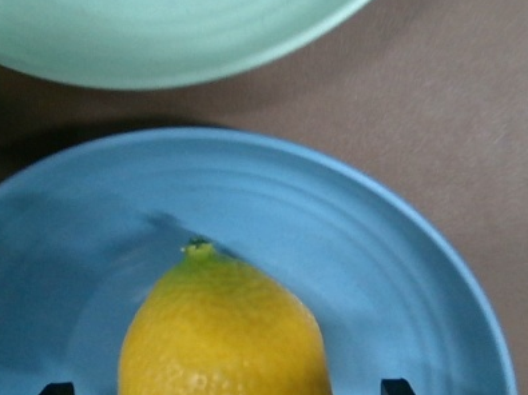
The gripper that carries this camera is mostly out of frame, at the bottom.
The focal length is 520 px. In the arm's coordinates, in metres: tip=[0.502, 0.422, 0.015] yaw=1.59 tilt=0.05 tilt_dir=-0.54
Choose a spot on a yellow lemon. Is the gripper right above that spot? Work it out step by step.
Yellow lemon: at (231, 391)
Where the gripper would land: (229, 387)
Error right in the picture ≈ 0.003 m
Error up in the picture ≈ 0.020 m
Picture right, in the arm's axes = (cos(yaw), sin(yaw)) = (cos(1.59), sin(1.59)) = (-0.019, 1.000)
Picture up, in the arm's axes = (-sin(yaw), cos(yaw)) = (-1.000, -0.019)
Move = error right · picture right + error up · picture up = 0.003 · (-0.019, 1.000) + 0.020 · (-1.000, -0.019) = (-0.020, 0.003) m
Target = tip + move = (0.502, 0.422) + (-0.020, 0.003) = (0.482, 0.425) m
Length of the move = √((-0.020)² + 0.003²) = 0.02022 m
Lined up (within 0.02 m)? 0.02022 ≥ 0.02, so no
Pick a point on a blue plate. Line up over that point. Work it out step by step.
Blue plate: at (7, 303)
Where the gripper would land: (229, 387)
Error right in the picture ≈ -0.068 m
Error up in the picture ≈ 0.028 m
Picture right, in the arm's axes = (cos(yaw), sin(yaw)) = (cos(1.59), sin(1.59)) = (-0.019, 1.000)
Picture up, in the arm's axes = (-sin(yaw), cos(yaw)) = (-1.000, -0.019)
Move = error right · picture right + error up · picture up = -0.068 · (-0.019, 1.000) + 0.028 · (-1.000, -0.019) = (-0.027, -0.069) m
Target = tip + move = (0.502, 0.422) + (-0.027, -0.069) = (0.475, 0.353) m
Length of the move = √((-0.027)² + (-0.069)²) = 0.074 m
Lined up before the move (within 0.02 m)? 0.074 ≥ 0.02, so no
